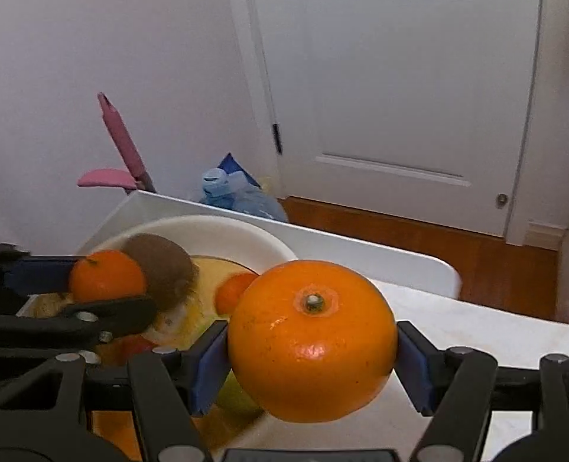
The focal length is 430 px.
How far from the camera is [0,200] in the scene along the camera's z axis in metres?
0.677

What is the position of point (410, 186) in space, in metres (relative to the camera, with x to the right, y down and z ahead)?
(0.390, -0.139, 1.327)

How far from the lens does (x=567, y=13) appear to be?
0.758 m

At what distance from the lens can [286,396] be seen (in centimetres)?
11.5

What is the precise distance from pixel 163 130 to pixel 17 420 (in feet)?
3.462

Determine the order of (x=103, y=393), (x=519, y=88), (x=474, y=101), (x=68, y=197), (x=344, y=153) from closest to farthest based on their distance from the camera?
(x=103, y=393) < (x=68, y=197) < (x=519, y=88) < (x=474, y=101) < (x=344, y=153)

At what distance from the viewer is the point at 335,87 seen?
1.207 m

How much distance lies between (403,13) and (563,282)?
85.3 centimetres

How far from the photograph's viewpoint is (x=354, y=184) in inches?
56.18

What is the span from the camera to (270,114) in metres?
1.378

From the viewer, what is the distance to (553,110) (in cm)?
93.8

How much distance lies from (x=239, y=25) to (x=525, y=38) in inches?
30.91

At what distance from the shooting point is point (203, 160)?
1220 mm

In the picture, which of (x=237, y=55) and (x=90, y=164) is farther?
(x=237, y=55)

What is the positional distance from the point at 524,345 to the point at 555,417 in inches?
8.61

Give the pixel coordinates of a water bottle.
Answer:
(237, 192)

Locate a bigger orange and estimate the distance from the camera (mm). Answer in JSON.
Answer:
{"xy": [312, 342], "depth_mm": 114}

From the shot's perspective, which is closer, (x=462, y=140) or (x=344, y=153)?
(x=462, y=140)

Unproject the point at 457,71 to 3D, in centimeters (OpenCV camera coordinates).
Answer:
(43.4, -40.6, 100.6)
